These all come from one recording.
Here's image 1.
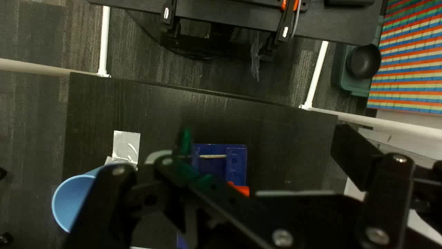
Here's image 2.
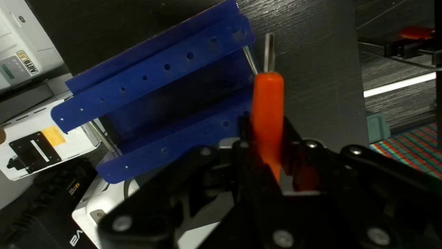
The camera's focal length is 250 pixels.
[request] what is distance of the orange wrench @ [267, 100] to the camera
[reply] About 14.6 cm.
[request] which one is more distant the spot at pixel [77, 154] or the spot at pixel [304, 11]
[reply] Looks like the spot at pixel [77, 154].
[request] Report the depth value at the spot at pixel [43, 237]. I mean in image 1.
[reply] That's 135.9 cm.
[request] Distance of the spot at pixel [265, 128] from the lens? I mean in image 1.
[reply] Roughly 50.3 cm from the viewpoint.
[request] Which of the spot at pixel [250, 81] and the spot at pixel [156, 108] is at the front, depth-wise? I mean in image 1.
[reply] The nearer one is the spot at pixel [156, 108].
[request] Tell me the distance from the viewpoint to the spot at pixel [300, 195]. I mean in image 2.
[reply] I'd say 9.5 cm.
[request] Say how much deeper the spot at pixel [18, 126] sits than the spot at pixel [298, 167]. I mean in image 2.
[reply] It's 102.7 cm deeper.
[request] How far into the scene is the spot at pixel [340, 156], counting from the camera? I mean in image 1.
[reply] Close to 14.6 cm.
